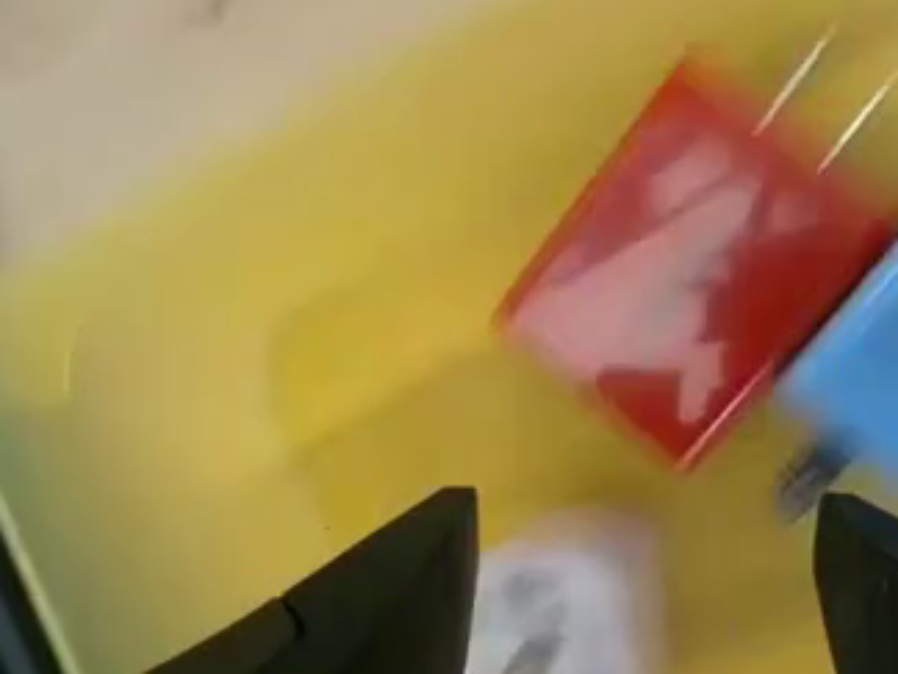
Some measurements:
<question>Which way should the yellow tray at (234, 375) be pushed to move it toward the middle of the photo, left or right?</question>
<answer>right</answer>
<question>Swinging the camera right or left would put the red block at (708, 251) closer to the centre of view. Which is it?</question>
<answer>right</answer>
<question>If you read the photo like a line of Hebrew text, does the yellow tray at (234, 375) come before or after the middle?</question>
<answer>after</answer>
